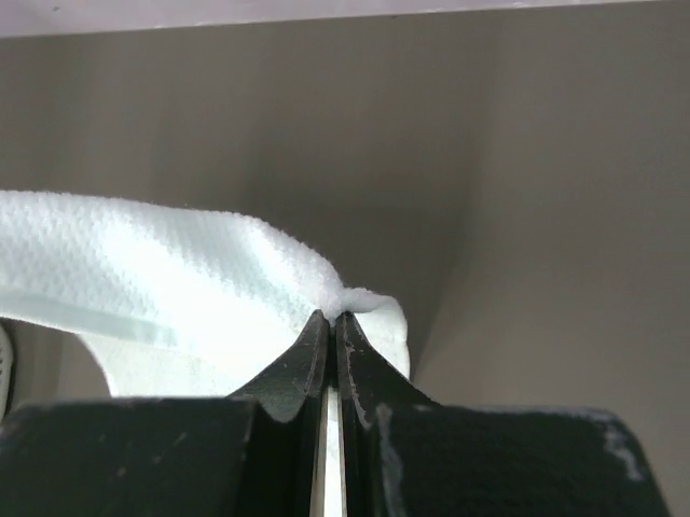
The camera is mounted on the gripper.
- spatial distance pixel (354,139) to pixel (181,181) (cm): 15.4
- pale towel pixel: (163,270)
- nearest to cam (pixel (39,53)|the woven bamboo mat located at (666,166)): Can't see any woven bamboo mat.
